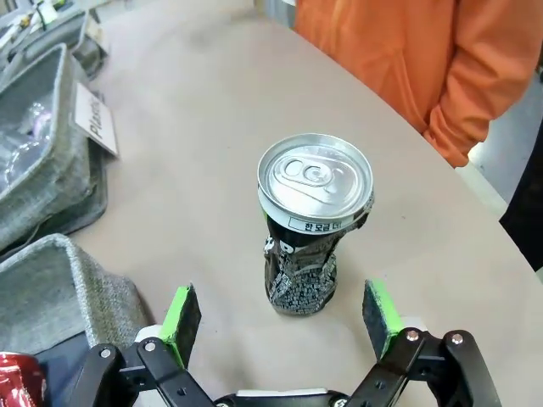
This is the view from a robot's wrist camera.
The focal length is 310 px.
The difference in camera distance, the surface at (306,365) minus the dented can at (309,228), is 77 millimeters.
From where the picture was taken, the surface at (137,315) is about 212 millimeters away.
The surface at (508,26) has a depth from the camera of 241 millimeters.
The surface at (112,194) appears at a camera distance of 315 millimeters.
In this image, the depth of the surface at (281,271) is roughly 189 millimeters.
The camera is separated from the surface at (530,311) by 200 millimeters.
